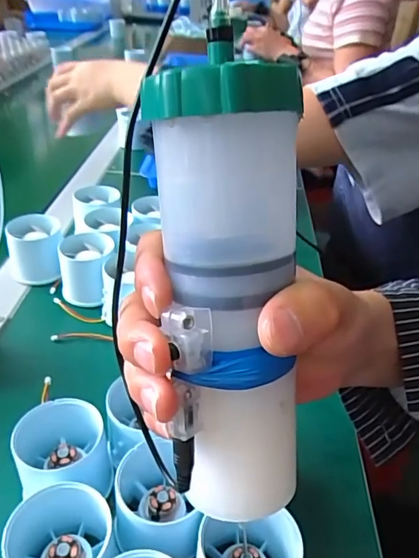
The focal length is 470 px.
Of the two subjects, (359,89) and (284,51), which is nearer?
(359,89)

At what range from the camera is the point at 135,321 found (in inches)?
7.48

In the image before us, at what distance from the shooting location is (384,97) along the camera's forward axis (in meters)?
0.432

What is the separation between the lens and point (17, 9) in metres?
1.922

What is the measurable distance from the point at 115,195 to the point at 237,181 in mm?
403

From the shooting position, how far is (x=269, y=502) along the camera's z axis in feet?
0.676

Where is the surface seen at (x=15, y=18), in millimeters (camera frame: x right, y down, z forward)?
(-773, -1039, 1882)

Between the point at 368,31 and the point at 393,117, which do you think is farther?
the point at 368,31

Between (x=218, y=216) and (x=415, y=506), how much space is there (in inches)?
20.17

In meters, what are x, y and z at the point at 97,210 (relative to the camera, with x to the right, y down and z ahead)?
(-0.120, -0.073, 0.505)

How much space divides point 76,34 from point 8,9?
0.274 m

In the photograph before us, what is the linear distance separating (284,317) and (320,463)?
8.01 inches

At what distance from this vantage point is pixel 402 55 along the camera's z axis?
43.9 centimetres

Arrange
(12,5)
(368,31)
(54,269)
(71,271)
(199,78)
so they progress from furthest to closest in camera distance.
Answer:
(12,5)
(368,31)
(54,269)
(71,271)
(199,78)

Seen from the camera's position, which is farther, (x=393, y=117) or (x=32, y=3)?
(x=32, y=3)

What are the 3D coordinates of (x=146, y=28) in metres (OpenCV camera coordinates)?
(-0.319, -1.261, 2.383)

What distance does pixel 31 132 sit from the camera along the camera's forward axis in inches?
62.65

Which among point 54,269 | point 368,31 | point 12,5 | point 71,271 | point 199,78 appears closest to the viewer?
point 199,78

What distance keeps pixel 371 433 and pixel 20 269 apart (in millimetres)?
348

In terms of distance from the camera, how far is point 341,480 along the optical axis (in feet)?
1.053

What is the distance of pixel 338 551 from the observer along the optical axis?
11.07 inches

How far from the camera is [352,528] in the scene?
295 mm

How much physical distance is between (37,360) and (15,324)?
0.053 m
